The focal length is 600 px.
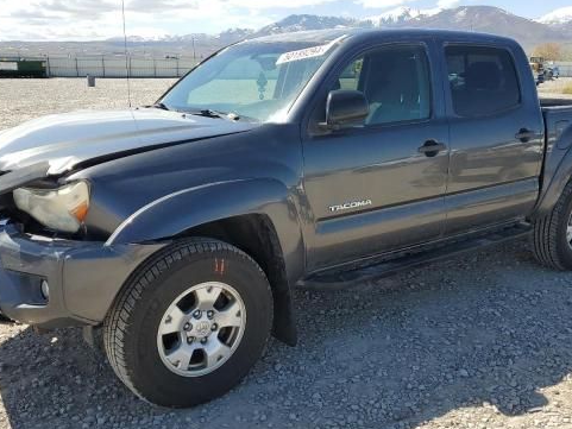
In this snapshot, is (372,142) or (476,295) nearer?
(372,142)

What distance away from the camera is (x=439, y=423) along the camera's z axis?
3033mm

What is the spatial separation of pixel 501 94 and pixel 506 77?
0.63ft

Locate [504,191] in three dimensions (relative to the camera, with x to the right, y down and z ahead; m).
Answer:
(1.60, -0.16, 4.42)

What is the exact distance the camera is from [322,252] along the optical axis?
3.54 metres

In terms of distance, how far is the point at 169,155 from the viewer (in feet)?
9.70

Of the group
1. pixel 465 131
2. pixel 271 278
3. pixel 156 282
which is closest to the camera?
pixel 156 282

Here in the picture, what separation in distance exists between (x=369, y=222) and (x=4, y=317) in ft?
6.82

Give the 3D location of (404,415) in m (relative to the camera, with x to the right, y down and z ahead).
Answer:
(0.62, 1.04, 3.11)

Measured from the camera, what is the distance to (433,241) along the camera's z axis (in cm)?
417

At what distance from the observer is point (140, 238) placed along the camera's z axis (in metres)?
2.74

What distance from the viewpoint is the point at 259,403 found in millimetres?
3178

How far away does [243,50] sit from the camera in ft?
14.2

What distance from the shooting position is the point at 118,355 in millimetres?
2855

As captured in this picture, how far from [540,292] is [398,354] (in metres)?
1.63

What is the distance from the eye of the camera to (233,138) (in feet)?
10.4

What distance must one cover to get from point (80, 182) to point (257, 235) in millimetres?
996

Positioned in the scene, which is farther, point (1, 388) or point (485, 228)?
point (485, 228)

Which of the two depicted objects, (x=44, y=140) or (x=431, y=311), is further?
(x=431, y=311)

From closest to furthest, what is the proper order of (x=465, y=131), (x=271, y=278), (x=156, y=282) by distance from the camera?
(x=156, y=282), (x=271, y=278), (x=465, y=131)

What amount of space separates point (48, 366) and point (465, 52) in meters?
3.46

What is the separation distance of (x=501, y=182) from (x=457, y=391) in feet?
5.64

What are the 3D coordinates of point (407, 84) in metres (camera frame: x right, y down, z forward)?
(0.79, -0.84, 3.95)
